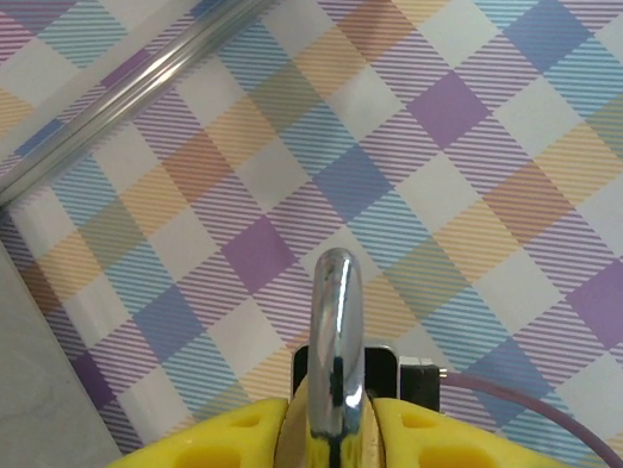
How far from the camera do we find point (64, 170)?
2.589 feet

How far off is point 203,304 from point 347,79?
409mm

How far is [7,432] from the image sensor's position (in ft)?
1.642

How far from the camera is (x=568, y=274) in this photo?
0.623m

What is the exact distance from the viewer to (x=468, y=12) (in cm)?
70.0

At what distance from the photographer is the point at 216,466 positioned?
71 millimetres

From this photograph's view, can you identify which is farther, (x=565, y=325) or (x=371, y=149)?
(x=371, y=149)

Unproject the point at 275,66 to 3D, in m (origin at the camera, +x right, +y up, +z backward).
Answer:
(-0.056, 0.265, -0.749)

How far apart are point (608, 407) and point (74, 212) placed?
0.844m

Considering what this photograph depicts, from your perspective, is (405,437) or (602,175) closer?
(405,437)

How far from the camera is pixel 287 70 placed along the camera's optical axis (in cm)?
74.4

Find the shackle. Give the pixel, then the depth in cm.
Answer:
(336, 331), 6.7 cm

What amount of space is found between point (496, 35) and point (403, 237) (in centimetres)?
33.1

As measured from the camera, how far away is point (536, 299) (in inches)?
24.67

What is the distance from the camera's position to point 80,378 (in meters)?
0.730

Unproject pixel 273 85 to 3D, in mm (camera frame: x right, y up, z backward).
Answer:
(-59, 234, -746)

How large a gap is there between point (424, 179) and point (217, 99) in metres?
0.352

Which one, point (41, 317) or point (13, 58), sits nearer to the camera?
point (13, 58)
